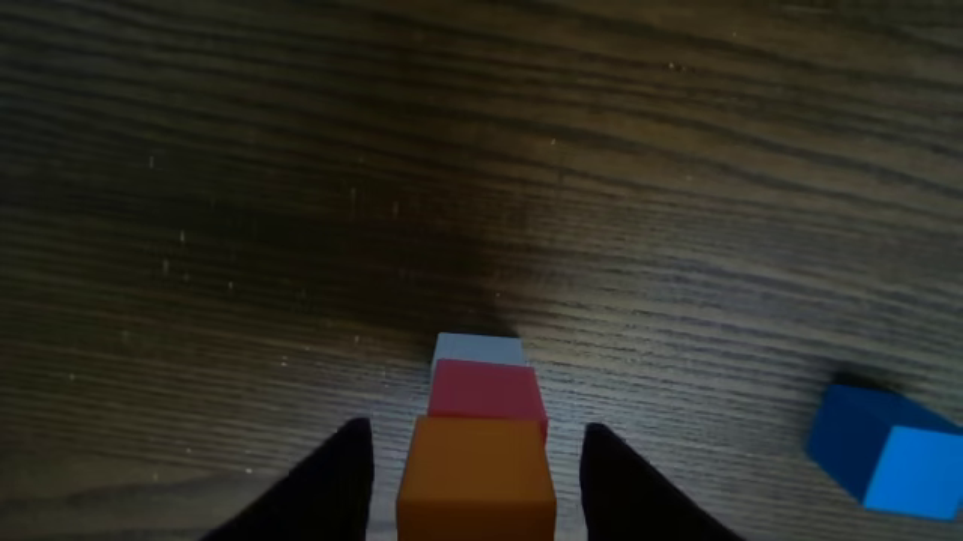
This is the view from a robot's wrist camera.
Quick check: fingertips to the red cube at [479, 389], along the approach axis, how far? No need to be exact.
14 mm
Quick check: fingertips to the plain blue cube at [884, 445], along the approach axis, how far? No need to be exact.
34 mm
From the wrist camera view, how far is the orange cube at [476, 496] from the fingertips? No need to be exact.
22 mm
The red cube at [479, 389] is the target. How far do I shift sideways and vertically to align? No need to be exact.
1 mm right; 4 mm up
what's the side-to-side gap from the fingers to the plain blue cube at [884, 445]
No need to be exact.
111 mm right
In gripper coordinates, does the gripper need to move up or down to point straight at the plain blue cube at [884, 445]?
down
